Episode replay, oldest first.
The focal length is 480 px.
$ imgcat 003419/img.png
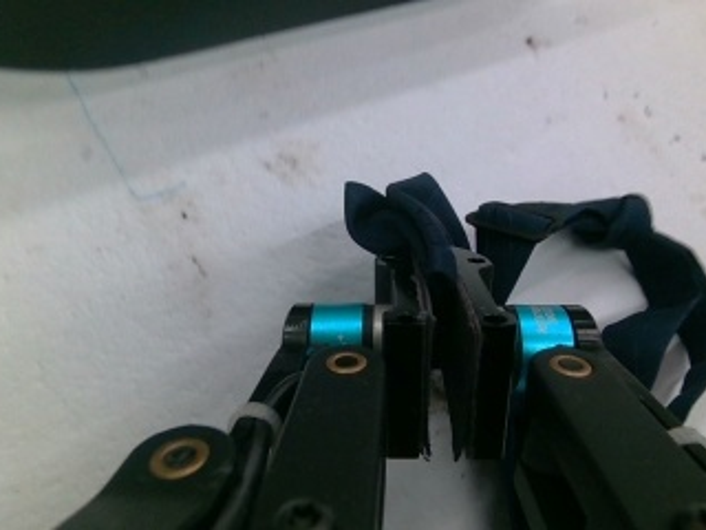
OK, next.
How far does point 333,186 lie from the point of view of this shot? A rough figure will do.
15 cm
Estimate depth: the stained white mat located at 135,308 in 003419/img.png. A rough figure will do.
12 cm
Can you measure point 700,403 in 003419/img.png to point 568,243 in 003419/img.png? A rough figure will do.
6 cm
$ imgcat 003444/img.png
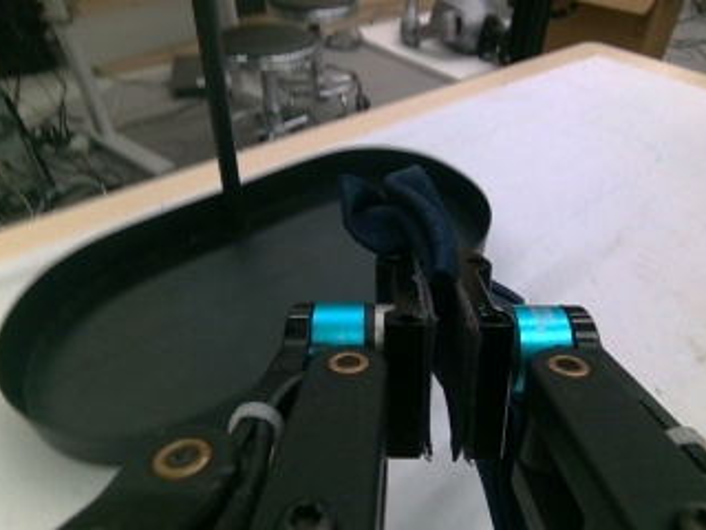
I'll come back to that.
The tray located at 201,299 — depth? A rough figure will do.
31 cm
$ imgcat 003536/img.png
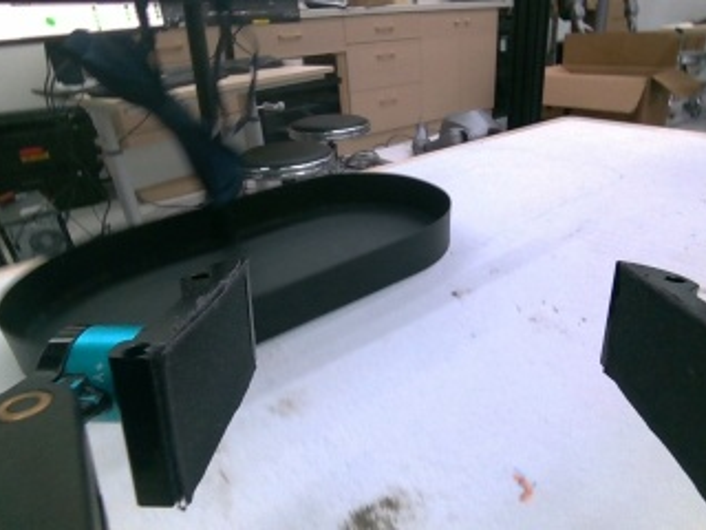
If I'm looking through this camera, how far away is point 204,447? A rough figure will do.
8 cm
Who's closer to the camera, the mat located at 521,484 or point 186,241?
the mat located at 521,484
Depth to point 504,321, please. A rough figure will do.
27 cm
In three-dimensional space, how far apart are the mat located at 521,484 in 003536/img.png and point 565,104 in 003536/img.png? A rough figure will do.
217 cm
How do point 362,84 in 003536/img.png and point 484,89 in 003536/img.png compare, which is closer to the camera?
point 362,84 in 003536/img.png
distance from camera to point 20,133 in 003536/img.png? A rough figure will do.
236 cm
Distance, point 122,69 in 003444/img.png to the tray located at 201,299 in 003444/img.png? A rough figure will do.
247 cm
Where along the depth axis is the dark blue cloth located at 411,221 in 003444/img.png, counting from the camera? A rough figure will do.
11 cm
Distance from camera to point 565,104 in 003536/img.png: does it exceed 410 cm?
no
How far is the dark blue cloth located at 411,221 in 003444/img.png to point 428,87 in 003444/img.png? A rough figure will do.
227 cm
